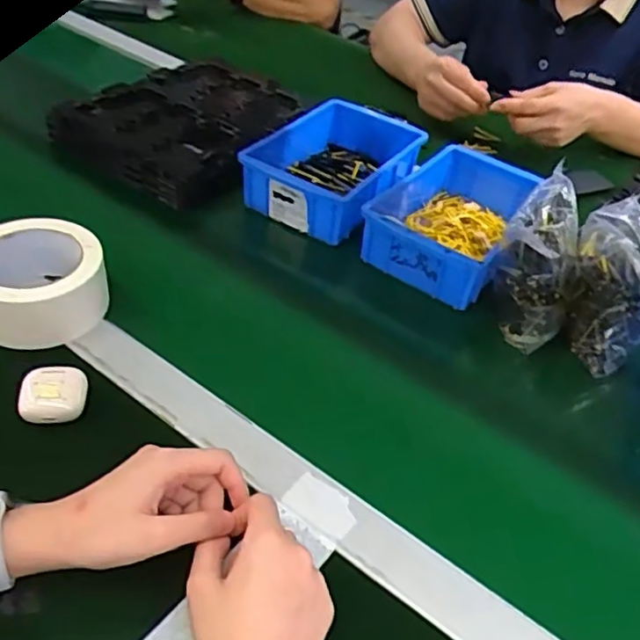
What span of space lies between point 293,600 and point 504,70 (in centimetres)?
108.3

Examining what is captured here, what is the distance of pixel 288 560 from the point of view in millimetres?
372

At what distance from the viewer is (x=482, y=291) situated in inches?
25.13

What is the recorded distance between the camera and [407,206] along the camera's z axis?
726 mm

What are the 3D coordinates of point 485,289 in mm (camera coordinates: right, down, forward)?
(163, -30, 635)

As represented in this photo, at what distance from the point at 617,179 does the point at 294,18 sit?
0.643 meters

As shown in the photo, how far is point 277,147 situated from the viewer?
73.9cm

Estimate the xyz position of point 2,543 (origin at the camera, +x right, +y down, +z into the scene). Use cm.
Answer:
(-18.1, 12.7, 36.6)

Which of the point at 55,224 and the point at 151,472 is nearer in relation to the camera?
the point at 151,472

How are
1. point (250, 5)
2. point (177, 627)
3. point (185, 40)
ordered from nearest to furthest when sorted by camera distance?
1. point (177, 627)
2. point (185, 40)
3. point (250, 5)

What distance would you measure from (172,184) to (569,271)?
41.7 centimetres

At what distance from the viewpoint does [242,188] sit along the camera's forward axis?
0.723 metres

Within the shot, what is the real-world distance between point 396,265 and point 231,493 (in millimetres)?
320

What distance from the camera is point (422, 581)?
0.427 metres

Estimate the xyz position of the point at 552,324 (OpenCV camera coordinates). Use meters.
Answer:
(0.215, 0.004, 0.596)

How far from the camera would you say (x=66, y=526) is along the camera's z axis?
373 mm

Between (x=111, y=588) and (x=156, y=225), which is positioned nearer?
(x=111, y=588)

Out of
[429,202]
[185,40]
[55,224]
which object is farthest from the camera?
[185,40]

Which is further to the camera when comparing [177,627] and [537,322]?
[537,322]

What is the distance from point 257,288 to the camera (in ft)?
2.474

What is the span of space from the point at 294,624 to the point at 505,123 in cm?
73.5

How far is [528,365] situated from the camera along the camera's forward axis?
65.6 centimetres

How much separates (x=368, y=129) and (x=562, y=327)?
1.177 feet
